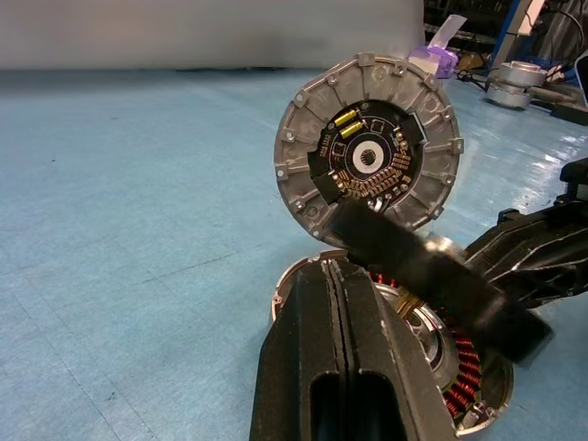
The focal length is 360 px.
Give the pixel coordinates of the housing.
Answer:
[464,390]

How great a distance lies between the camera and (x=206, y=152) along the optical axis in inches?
12.96

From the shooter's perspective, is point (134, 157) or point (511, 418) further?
point (134, 157)

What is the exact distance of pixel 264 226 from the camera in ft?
0.80

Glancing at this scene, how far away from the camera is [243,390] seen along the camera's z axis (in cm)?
14.3

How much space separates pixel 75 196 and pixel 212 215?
0.302 ft

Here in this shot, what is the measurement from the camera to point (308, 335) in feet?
0.22

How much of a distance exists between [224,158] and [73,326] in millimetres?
202

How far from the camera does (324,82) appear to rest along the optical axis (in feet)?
0.51

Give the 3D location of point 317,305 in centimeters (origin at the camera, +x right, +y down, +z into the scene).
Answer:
(0.5, 1.7, 7.6)

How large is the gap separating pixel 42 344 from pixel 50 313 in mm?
17

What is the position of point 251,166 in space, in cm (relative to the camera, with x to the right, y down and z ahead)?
(-3.9, -5.2, 31.8)

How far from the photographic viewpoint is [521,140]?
560 mm

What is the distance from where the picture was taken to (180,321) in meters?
0.17

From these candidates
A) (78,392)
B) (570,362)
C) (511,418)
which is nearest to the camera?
(78,392)

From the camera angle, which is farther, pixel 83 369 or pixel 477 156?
pixel 477 156

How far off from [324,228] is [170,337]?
85mm

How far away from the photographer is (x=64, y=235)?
20.3 cm
